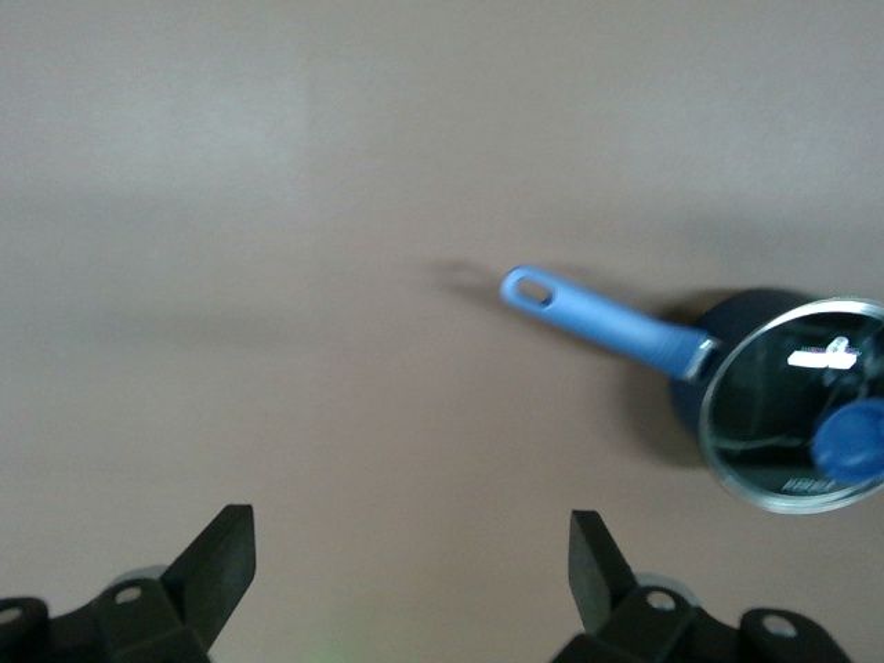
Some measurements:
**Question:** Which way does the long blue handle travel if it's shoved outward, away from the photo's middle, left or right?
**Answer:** Right

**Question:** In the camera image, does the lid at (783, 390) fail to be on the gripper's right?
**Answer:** No

